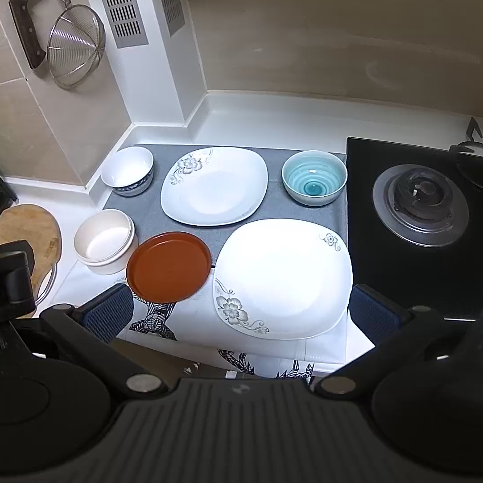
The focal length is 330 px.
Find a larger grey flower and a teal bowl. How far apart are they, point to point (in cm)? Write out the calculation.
Larger grey flower: pixel (231, 306), depth ≈ 50.4 cm
Teal bowl: pixel (313, 175), depth ≈ 65.6 cm
Difference across the image ≈ 27.0 cm
Depth difference = 65.6 − 50.4 = 15.2 cm
Straight-line distance = √(difference across the image² + depth difference²) = √(27.0² + 15.2²) = 31.0 cm
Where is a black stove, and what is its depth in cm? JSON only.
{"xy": [434, 240], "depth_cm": 53.7}
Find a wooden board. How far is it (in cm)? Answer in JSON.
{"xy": [33, 224], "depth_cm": 66.6}
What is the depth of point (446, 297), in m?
0.470
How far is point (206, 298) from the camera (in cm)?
52.2
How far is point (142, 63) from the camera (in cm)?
64.7
